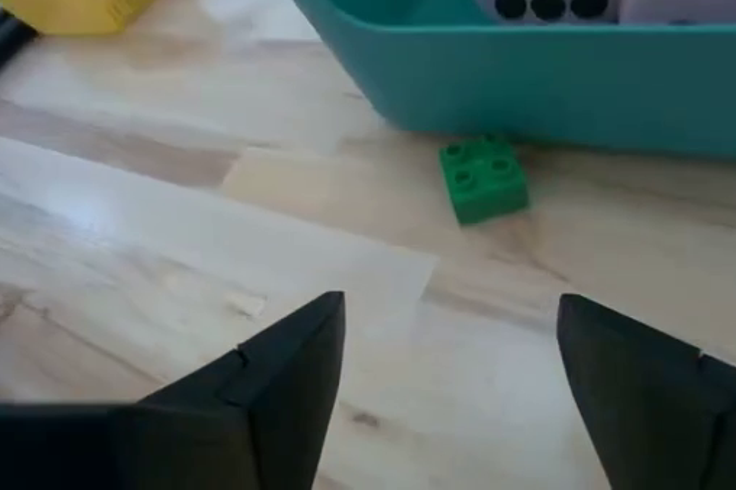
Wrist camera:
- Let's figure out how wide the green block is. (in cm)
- 3.1cm
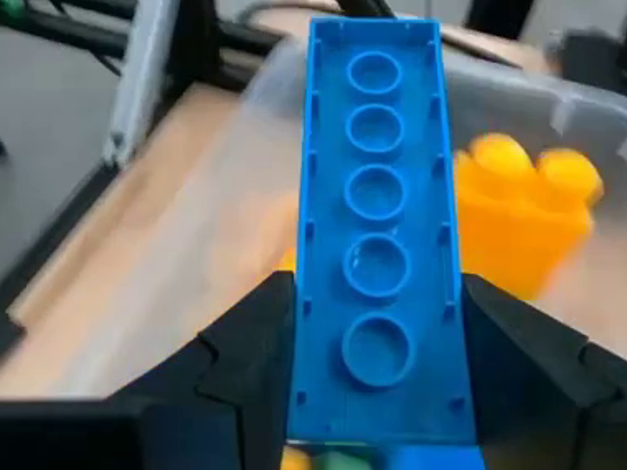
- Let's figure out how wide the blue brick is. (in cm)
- 3.1cm
